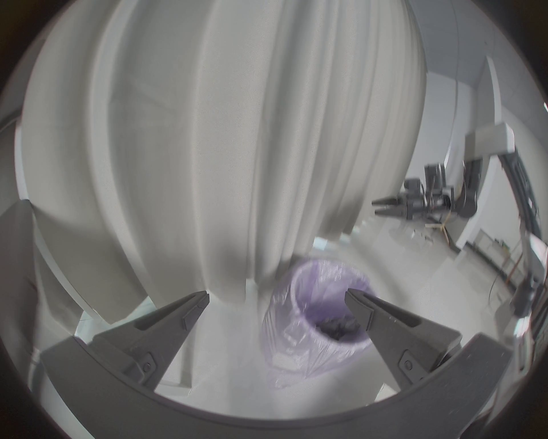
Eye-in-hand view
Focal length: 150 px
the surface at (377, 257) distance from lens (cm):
80
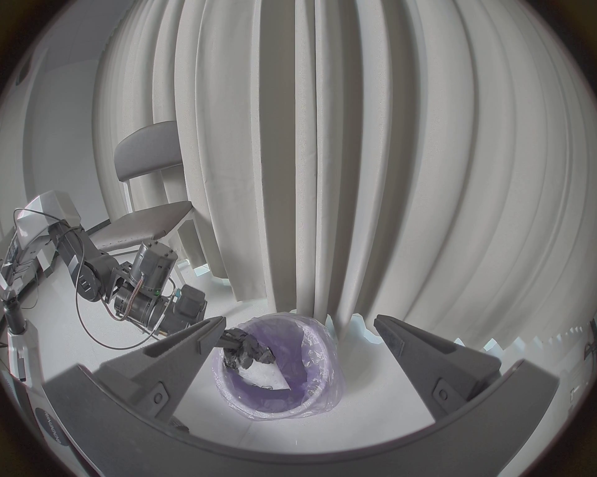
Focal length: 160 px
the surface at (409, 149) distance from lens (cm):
27
